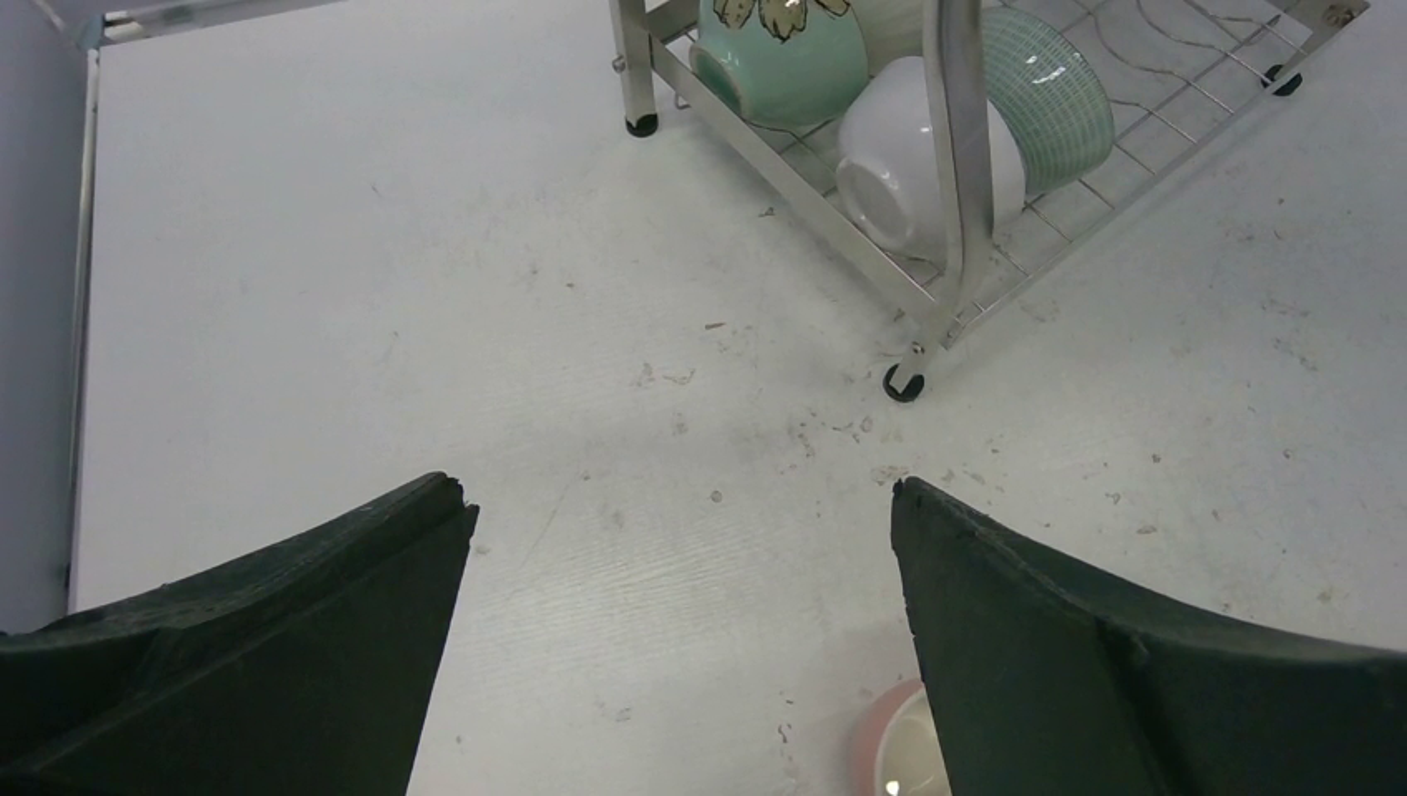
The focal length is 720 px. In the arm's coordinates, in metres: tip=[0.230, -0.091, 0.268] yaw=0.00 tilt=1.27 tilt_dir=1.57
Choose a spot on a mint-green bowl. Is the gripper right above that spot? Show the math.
Mint-green bowl: at (1047, 95)
Going straight down, the gripper lands at: (693, 616)
Gap right in the image ≈ 0.179 m
Gap up in the image ≈ 0.243 m
Image right, in the arm's axes = (cos(yaw), sin(yaw)) = (cos(0.00), sin(0.00)) = (1.000, 0.000)
Image up, in the arm's axes = (-sin(yaw), cos(yaw)) = (0.000, 1.000)
Move = gap right × image right + gap up × image up = 0.179 × (1.000, 0.000) + 0.243 × (0.000, 1.000) = (0.179, 0.243) m
Target = tip + move = (0.230, -0.091) + (0.179, 0.243) = (0.409, 0.152) m
Distance to move = √(0.179² + 0.243²) = 0.302 m
Lined up (within 0.02 m)? 0.302 ≥ 0.02, so no
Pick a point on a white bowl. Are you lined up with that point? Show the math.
White bowl: at (886, 173)
Going straight down, the gripper lands at: (693, 616)
Gap right in the image ≈ 0.097 m
Gap up in the image ≈ 0.204 m
Image right, in the arm's axes = (cos(yaw), sin(yaw)) = (cos(0.00), sin(0.00)) = (1.000, 0.000)
Image up, in the arm's axes = (-sin(yaw), cos(yaw)) = (0.000, 1.000)
Move = gap right × image right + gap up × image up = 0.097 × (1.000, 0.000) + 0.204 × (0.000, 1.000) = (0.097, 0.204) m
Target = tip + move = (0.230, -0.091) + (0.097, 0.204) = (0.327, 0.113) m
Distance to move = √(0.097² + 0.204²) = 0.226 m
Lined up (within 0.02 m)? 0.226 ≥ 0.02, so no
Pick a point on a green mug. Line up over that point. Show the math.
Green mug: at (778, 58)
Going straight down, the gripper lands at: (693, 616)
Gap right in the image ≈ 0.045 m
Gap up in the image ≈ 0.279 m
Image right, in the arm's axes = (cos(yaw), sin(yaw)) = (cos(0.00), sin(0.00)) = (1.000, 0.000)
Image up, in the arm's axes = (-sin(yaw), cos(yaw)) = (0.000, 1.000)
Move = gap right × image right + gap up × image up = 0.045 × (1.000, 0.000) + 0.279 × (0.000, 1.000) = (0.045, 0.279) m
Target = tip + move = (0.230, -0.091) + (0.045, 0.279) = (0.275, 0.188) m
Distance to move = √(0.045² + 0.279²) = 0.283 m
Lined up already (within 0.02 m)? 0.283 ≥ 0.02, so no
